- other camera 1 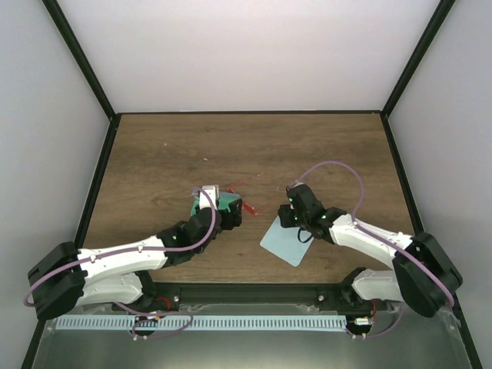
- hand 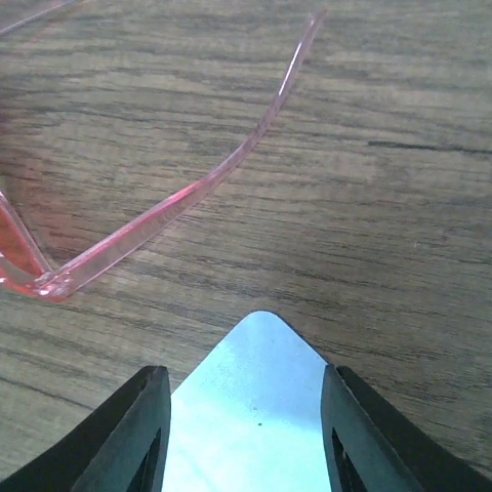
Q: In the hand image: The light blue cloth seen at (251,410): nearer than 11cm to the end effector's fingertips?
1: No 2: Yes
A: 2
